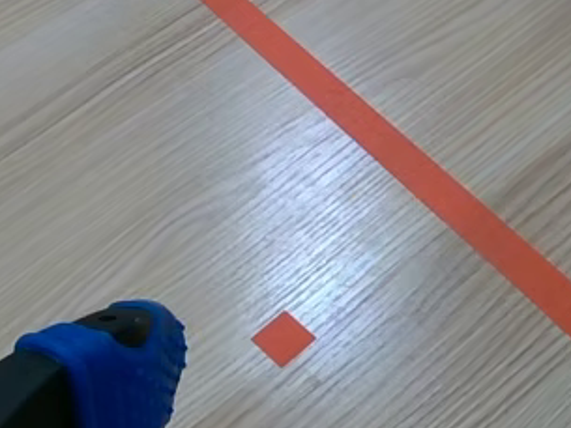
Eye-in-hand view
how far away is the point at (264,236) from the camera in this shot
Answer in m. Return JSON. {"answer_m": 0.346}
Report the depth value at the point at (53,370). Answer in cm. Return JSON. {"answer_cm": 9.4}
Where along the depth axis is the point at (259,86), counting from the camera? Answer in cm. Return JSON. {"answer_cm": 39.6}
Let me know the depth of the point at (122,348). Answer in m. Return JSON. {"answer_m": 0.104}
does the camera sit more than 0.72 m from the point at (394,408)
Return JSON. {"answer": false}
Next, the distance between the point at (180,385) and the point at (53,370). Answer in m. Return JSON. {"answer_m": 0.225}
